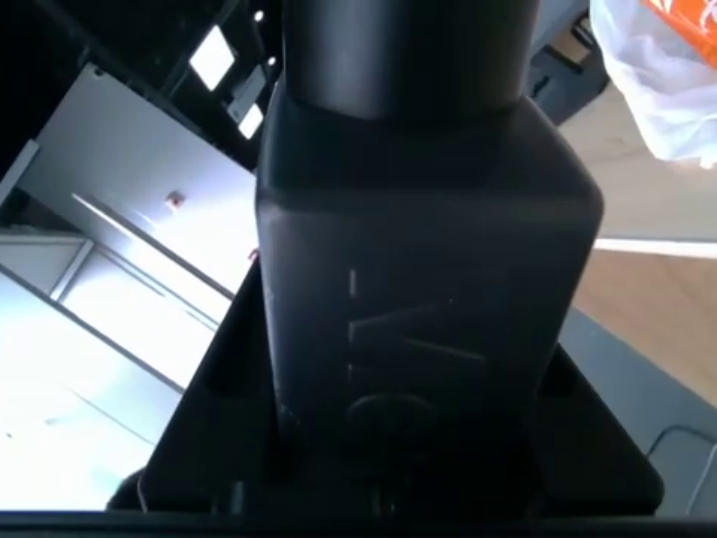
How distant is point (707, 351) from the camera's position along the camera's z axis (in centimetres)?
106.8

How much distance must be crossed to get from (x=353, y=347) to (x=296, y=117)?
1.15 inches

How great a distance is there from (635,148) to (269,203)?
61.2 cm

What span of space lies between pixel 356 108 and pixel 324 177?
12 millimetres

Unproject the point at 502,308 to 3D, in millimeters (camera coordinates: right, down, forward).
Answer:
(17, 5, 58)

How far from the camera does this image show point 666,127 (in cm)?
43.6

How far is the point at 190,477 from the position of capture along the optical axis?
0.07 m

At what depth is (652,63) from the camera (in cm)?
46.7

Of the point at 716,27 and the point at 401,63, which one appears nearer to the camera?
the point at 401,63

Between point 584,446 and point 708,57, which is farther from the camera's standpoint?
point 708,57

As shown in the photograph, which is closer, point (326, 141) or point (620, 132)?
point (326, 141)

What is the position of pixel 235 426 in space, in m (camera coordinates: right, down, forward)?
(-0.018, 0.024, 0.072)

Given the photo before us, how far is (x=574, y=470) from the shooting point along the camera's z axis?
6.9 cm

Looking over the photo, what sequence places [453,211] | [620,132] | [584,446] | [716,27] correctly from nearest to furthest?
[453,211], [584,446], [716,27], [620,132]

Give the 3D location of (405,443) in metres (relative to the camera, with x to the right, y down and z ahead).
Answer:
(0.007, 0.025, 0.072)

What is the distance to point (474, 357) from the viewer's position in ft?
0.20

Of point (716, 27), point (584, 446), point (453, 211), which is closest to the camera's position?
point (453, 211)

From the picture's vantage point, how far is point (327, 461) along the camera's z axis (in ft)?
0.24

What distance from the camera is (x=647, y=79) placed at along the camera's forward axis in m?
0.46

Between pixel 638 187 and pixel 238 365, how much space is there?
0.53 m

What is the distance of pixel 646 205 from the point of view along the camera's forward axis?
0.47m

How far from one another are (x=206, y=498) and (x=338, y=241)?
0.129ft

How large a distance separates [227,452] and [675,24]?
517mm
